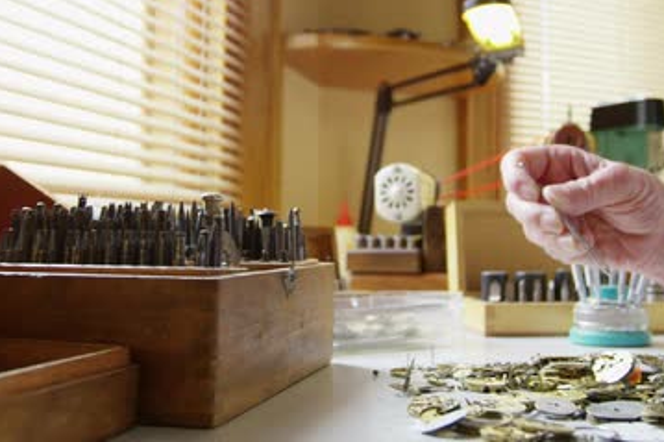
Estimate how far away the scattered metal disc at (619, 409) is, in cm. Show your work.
Opposite edges: (585, 411), (644, 410)
Actual size ≈ 3.6 cm
Size in pixels = √((644 − 585)² + (411 − 410)²) = 59 px
Focal length ≈ 760 px
Depth = focal length × actual size / size in pixels = 760 × 3.6 / 59 = 46.4 cm
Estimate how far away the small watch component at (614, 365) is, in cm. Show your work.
Opposite edges: (591, 366), (636, 366)
Actual size ≈ 3.3 cm
Size in pixels = 636 − 591 = 45 px
Depth = focal length × actual size / size in pixels = 760 × 3.3 / 45 = 55.7 cm
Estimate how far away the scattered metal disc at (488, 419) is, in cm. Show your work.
Opposite edges: (460, 421), (509, 419)
Actual size ≈ 2.8 cm
Size in pixels = √((509 − 460)² + (421 − 419)²) = 49 px
Depth = focal length × actual size / size in pixels = 760 × 2.8 / 49 = 43.4 cm
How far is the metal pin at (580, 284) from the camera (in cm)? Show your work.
Opposite edges: (577, 264), (584, 299)
Actual size ≈ 4.1 cm
Size in pixels = √((584 − 577)² + (299 − 264)²) = 36 px
Depth = focal length × actual size / size in pixels = 760 × 4.1 / 36 = 86.6 cm
